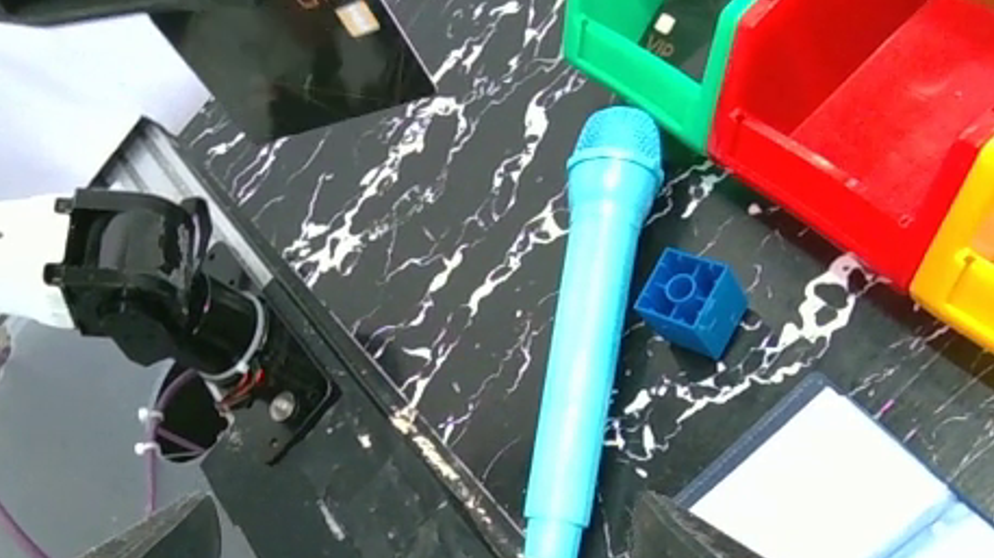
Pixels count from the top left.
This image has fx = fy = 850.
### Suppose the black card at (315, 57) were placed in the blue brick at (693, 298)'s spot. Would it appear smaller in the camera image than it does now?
yes

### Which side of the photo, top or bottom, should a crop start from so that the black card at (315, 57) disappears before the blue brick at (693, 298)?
top

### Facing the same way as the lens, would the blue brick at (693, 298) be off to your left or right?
right

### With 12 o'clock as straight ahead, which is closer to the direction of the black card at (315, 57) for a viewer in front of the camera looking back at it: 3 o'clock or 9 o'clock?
3 o'clock

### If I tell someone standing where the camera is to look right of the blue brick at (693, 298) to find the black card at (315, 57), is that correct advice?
no

